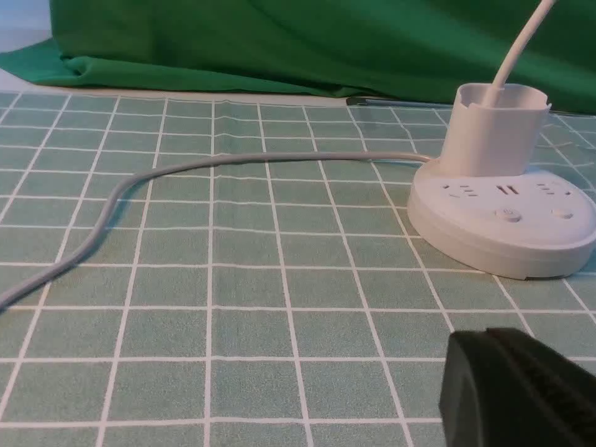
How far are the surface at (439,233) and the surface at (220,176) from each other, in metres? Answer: Close to 0.181m.
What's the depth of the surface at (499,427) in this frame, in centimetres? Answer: 8.7cm, roughly.
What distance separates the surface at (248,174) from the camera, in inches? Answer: About 18.5in.
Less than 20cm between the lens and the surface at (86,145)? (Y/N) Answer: N
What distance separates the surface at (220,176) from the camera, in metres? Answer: About 0.461m.
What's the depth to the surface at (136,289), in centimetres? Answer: Maybe 34.0cm.
